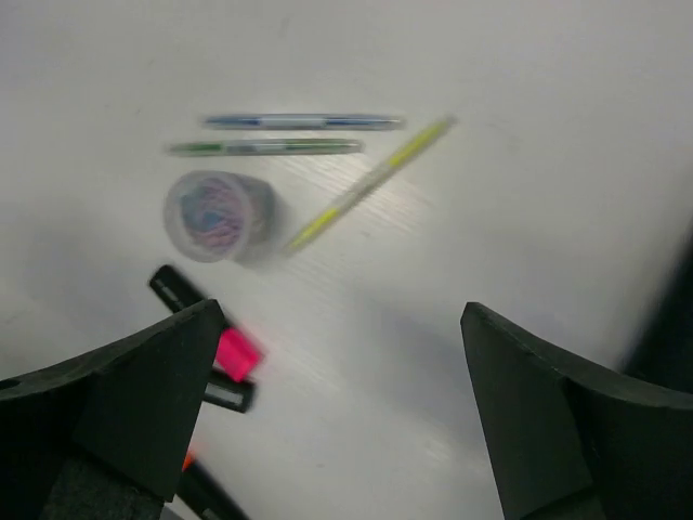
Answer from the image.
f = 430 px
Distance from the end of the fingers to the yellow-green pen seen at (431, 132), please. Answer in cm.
Distance is 18.6 cm.
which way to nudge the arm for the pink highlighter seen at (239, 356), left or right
Left!
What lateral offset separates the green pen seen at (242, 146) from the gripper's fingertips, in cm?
From here, 8.1 cm left.
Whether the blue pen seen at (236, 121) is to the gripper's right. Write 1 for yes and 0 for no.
0
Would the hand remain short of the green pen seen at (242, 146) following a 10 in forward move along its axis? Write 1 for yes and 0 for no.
0
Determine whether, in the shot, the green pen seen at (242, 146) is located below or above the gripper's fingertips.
In the shot, the green pen seen at (242, 146) is above the gripper's fingertips.
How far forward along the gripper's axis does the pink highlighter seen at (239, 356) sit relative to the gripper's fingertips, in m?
Estimated 0.064 m.
